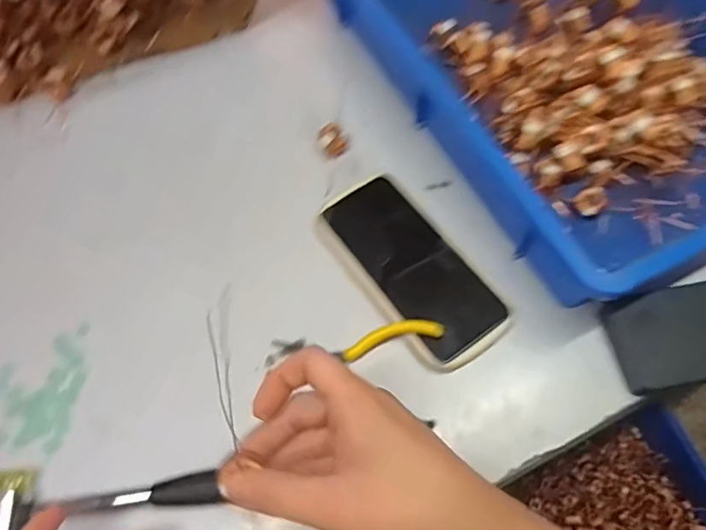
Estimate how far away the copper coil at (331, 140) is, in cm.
45.4
